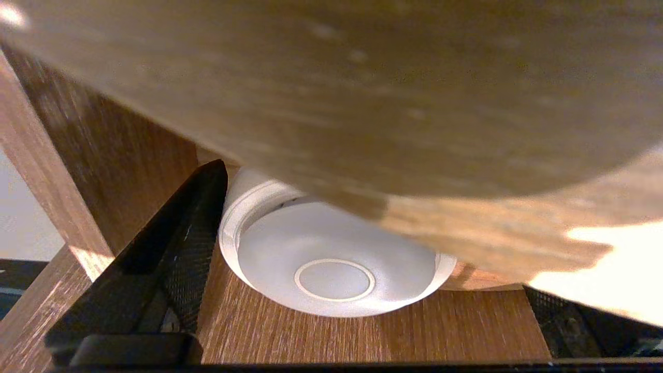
Does the spot at pixel (82, 164) lie farther from the camera than the drawer floor near (363, 336)?
A: No
B: Yes

A

Depth of the spot at pixel (96, 134) from the viewer?
A: 15.5 cm
B: 40.5 cm
C: 9.6 cm
D: 25.1 cm

C

Work out whether the spot at pixel (76, 163) or the spot at pixel (189, 153) is the more distant one.
A: the spot at pixel (189, 153)
B: the spot at pixel (76, 163)

A

How far away from the viewer does the spot at pixel (465, 324) sit?
A: 38.9 cm
B: 10.1 cm
C: 19.8 cm
D: 76.5 cm

C

